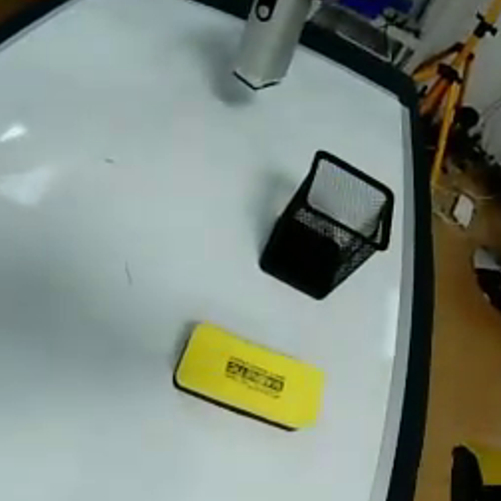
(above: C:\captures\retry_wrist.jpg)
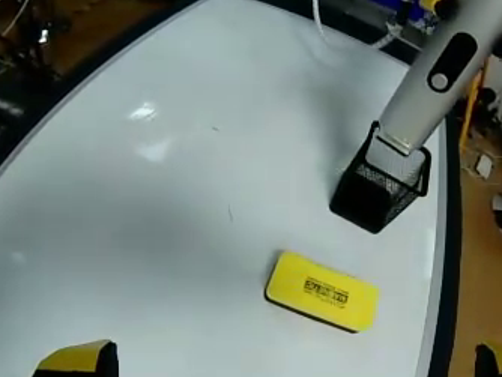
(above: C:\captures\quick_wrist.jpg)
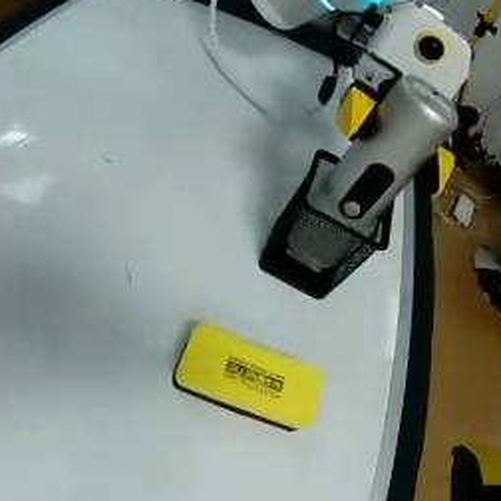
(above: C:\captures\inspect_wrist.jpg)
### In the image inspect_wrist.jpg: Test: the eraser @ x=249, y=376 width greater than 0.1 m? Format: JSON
{"result": false}

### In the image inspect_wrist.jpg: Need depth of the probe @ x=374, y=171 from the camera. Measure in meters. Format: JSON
{"result_m": 0.262}

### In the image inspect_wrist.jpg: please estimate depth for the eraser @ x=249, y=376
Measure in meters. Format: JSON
{"result_m": 0.301}

